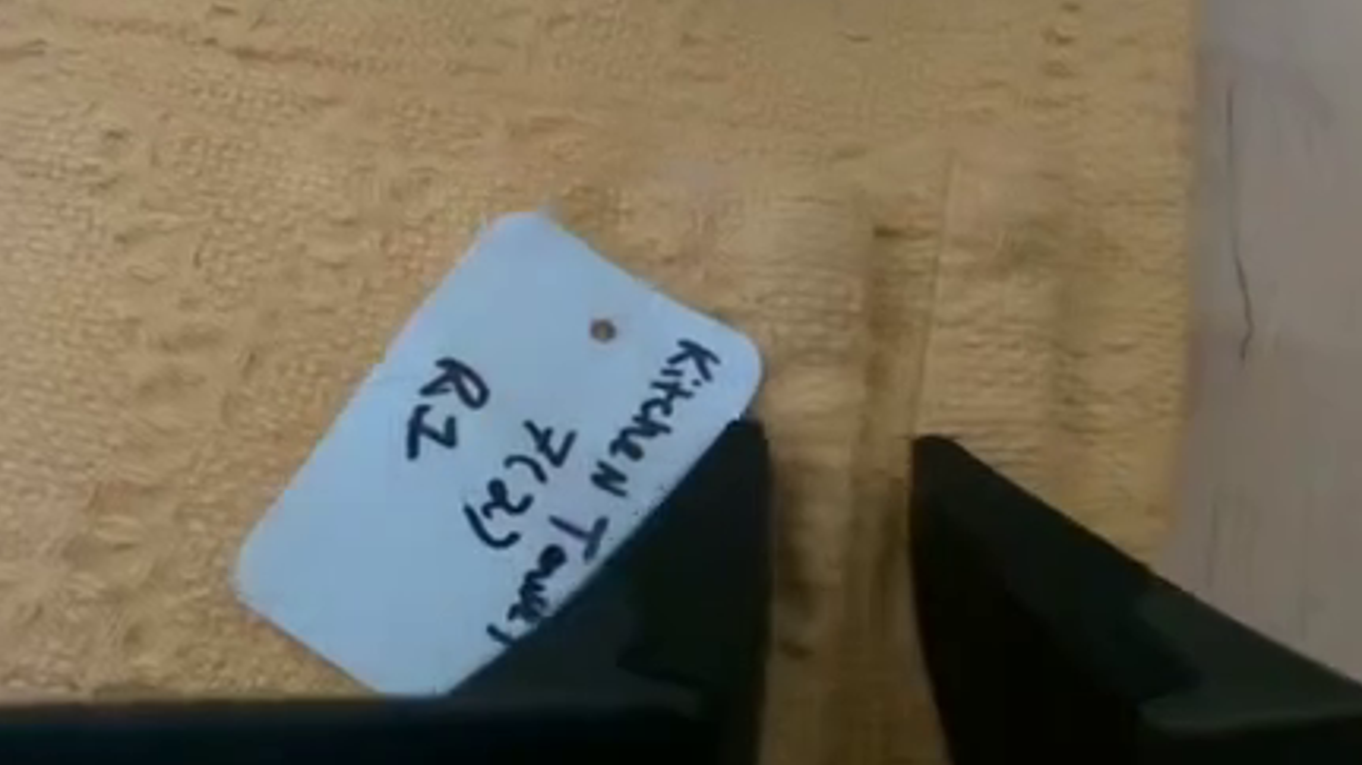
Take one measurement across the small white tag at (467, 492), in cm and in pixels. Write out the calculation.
Actual span ~ 4.7 cm
Endpoints: (329, 656), (645, 285)
Span in pixels = sqrt((645 - 329)**2 + (656 - 285)**2) = 487 px
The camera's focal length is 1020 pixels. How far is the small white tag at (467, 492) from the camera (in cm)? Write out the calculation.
Distance = focal length * actual span / span in pixels = 1020 * 4.7 / 487 = 9.8 cm
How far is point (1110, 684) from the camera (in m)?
0.061
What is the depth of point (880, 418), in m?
0.105
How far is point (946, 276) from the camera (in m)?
0.113
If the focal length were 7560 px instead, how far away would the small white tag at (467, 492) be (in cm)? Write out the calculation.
Distance = focal length * actual span / span in pixels = 7560 * 4.7 / 487 = 73.0 cm
